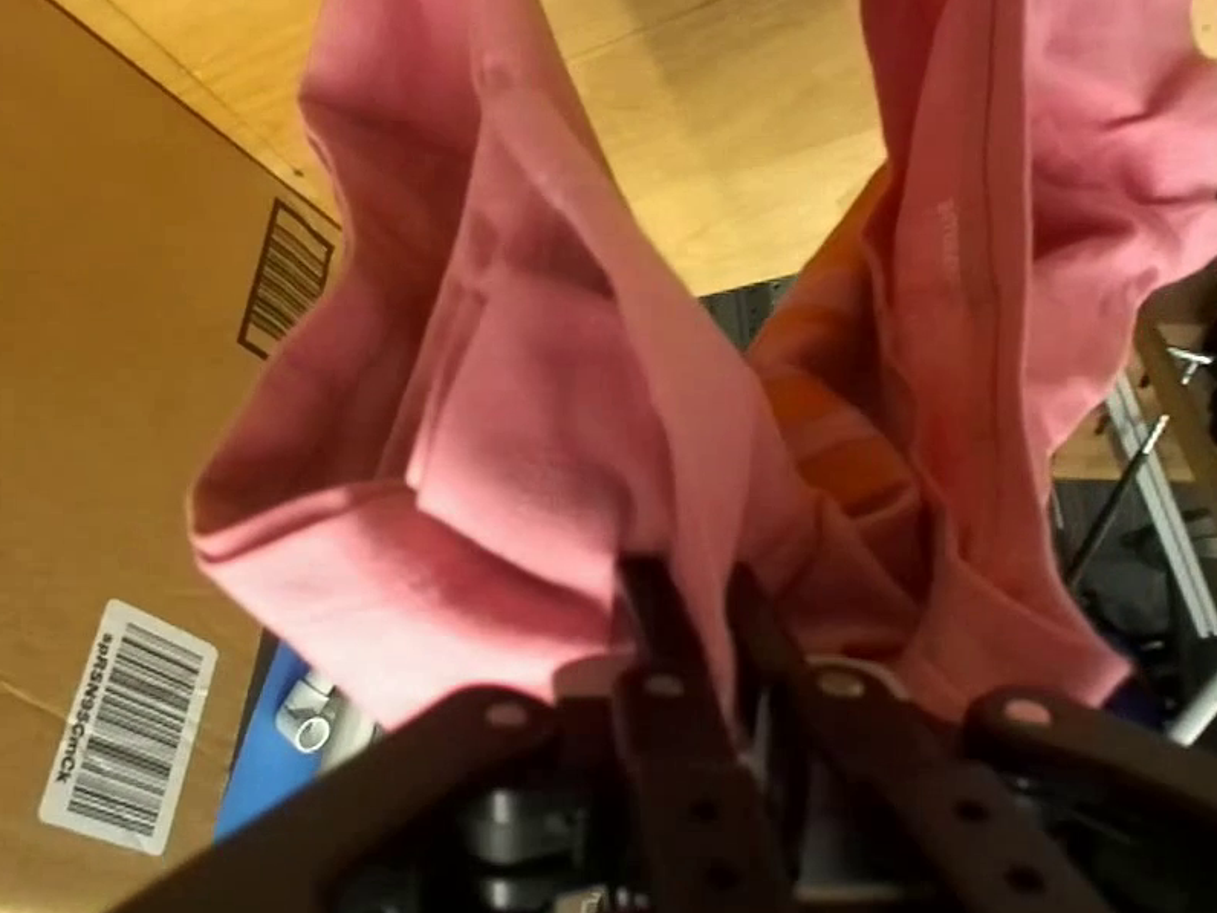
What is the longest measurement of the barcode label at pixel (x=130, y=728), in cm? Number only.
7.6
